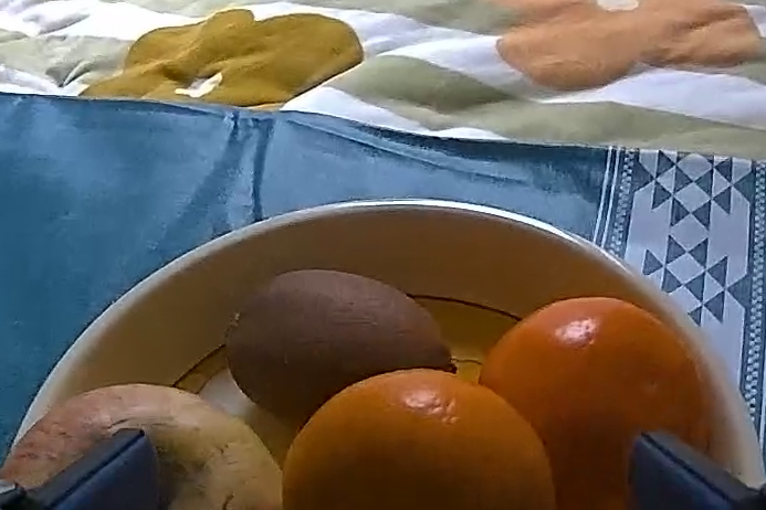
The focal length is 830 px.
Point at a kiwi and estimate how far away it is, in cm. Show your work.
Pixel: (338, 338)
Endpoints: (229, 374), (416, 303)
Apparent span = sqrt((416 - 229)**2 + (374 - 303)**2) = 200 px
Physical span ~ 5.9 cm
Depth = focal length * physical span / apparent span = 830 * 5.9 / 200 = 24.5 cm
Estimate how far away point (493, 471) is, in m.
0.14
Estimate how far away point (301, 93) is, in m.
0.74
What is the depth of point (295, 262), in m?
0.27
